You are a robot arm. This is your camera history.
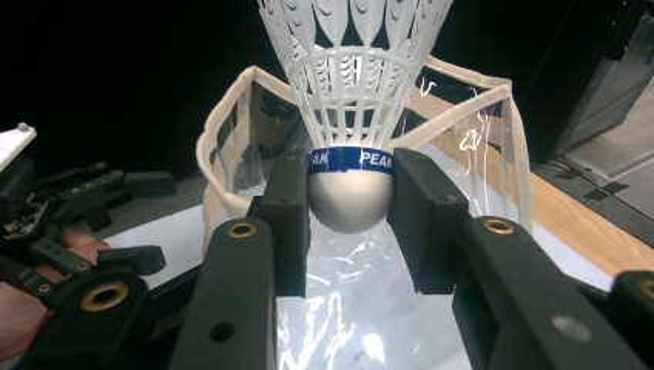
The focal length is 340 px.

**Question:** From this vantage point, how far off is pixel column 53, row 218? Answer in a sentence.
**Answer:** The distance between the lens and pixel column 53, row 218 is 252 millimeters.

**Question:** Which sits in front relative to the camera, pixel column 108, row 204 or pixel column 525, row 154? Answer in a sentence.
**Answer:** Of pixel column 108, row 204 and pixel column 525, row 154, nearest the camera position is pixel column 525, row 154.

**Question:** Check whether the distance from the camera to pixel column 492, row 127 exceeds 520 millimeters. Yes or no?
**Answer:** No.

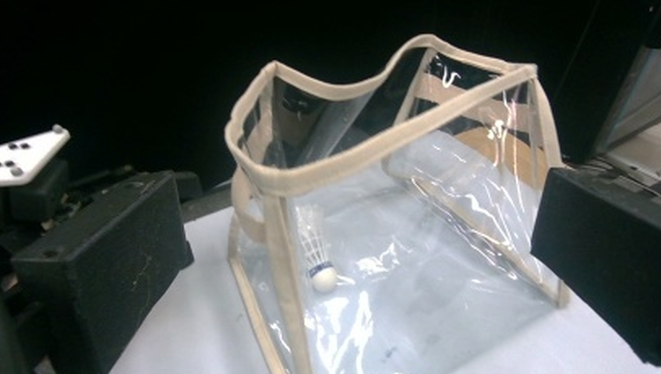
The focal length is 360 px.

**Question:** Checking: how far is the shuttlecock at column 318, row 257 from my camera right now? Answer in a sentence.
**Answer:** The distance from the camera to the shuttlecock at column 318, row 257 is 357 millimeters.

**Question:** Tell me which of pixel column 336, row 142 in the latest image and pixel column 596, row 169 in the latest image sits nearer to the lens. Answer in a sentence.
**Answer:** Between pixel column 596, row 169 in the latest image and pixel column 336, row 142 in the latest image, the nearer to the camera turns out to be pixel column 336, row 142 in the latest image.

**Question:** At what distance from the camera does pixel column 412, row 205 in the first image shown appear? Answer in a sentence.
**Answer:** The z-distance from the camera to pixel column 412, row 205 in the first image shown is 89 millimeters.

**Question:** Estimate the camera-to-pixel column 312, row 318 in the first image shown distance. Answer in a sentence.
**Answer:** Measured from the camera, pixel column 312, row 318 in the first image shown is 309 millimeters away.

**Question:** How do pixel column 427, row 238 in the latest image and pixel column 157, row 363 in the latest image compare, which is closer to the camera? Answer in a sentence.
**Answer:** Looking at pixel column 427, row 238 in the latest image and pixel column 157, row 363 in the latest image, the camera sits closer to pixel column 157, row 363 in the latest image.

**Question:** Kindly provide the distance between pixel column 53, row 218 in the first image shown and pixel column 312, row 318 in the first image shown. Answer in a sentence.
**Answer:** A string stretched from pixel column 53, row 218 in the first image shown to pixel column 312, row 318 in the first image shown would measure 225 millimeters.

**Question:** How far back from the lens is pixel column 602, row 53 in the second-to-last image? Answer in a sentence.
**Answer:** Looking through the camera, pixel column 602, row 53 in the second-to-last image is about 1204 millimeters away.

